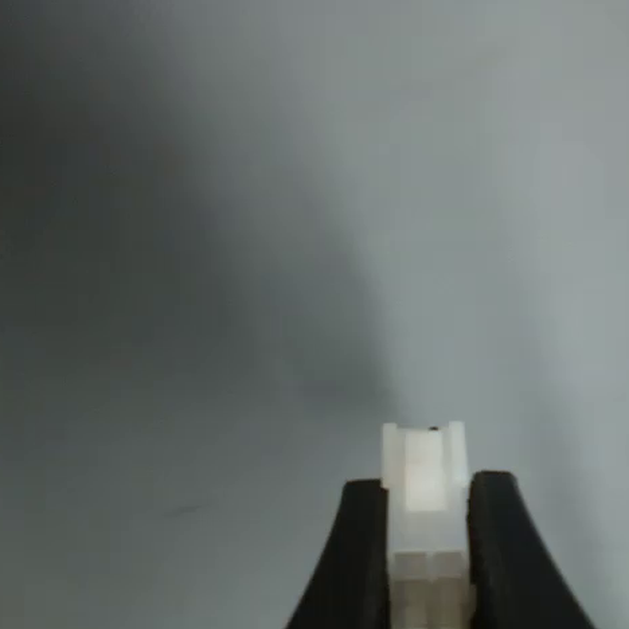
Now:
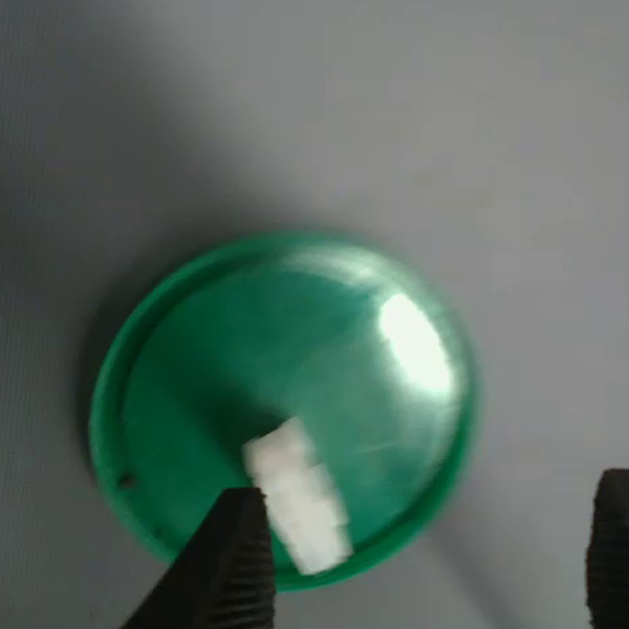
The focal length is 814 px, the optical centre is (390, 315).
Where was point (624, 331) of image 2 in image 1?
out of view
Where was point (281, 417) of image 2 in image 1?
out of view
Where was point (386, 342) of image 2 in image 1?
out of view
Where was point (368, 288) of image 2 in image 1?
out of view
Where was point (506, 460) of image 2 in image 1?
out of view
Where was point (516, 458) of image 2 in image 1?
out of view
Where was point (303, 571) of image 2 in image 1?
out of view
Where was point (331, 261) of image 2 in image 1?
out of view
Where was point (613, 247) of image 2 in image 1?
out of view
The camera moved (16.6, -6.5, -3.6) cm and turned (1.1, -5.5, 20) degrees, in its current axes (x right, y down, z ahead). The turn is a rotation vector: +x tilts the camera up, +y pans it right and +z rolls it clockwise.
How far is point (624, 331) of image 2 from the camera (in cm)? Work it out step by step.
Same point in image 1: out of view, so can't triangulate
Depth ≈ 20.8 cm
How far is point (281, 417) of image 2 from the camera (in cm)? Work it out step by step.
Same point in image 1: out of view, so can't triangulate
Depth ≈ 19.3 cm
